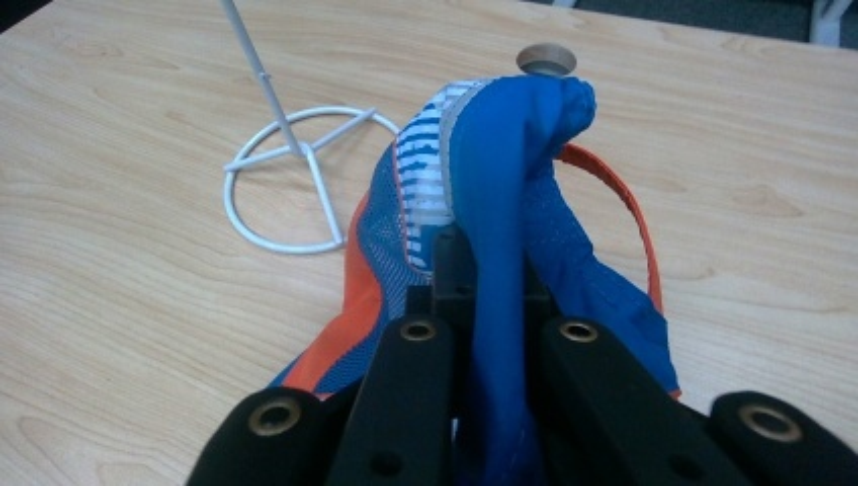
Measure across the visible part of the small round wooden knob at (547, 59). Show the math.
Physical size ≈ 4.9 cm
Endpoints: (517, 59), (575, 59)
Apparent size = 575 - 517 = 58 px
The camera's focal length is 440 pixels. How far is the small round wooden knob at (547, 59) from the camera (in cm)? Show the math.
Distance = focal length × physical size / apparent size = 440 × 4.9 / 58 = 37.2 cm
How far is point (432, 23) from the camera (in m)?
0.418
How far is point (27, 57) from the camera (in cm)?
44.1
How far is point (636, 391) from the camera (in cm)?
5.8
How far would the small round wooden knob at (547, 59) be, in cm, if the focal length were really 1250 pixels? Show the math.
Distance = focal length × physical size / apparent size = 1250 × 4.9 / 58 = 105.6 cm
